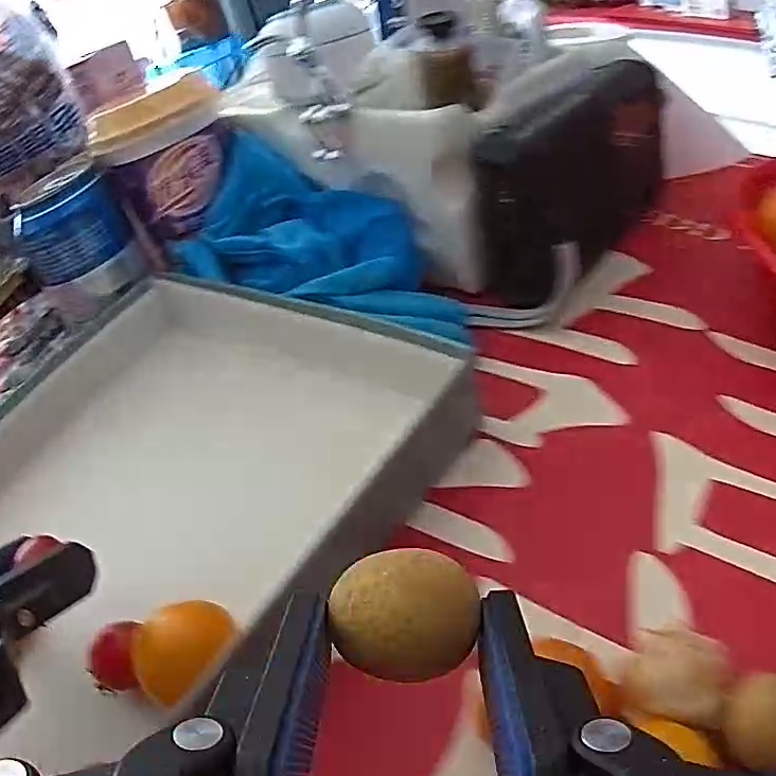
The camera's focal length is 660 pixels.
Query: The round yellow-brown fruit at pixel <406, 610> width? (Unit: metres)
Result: roughly 0.026 metres
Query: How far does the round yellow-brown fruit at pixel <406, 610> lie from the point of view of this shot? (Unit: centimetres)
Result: The depth is 10.8 centimetres.
